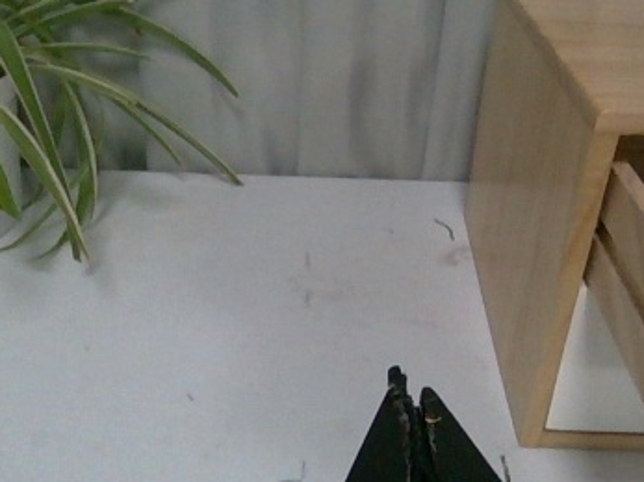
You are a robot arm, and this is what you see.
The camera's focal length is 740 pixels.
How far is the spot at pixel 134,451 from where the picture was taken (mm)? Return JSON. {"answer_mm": 419}
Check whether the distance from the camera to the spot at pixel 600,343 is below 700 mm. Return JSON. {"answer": true}
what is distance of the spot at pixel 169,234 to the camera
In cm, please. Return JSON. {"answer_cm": 61.0}
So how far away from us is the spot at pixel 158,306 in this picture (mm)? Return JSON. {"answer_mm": 529}
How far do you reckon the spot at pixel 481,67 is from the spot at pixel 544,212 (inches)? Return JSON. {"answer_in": 10.4}
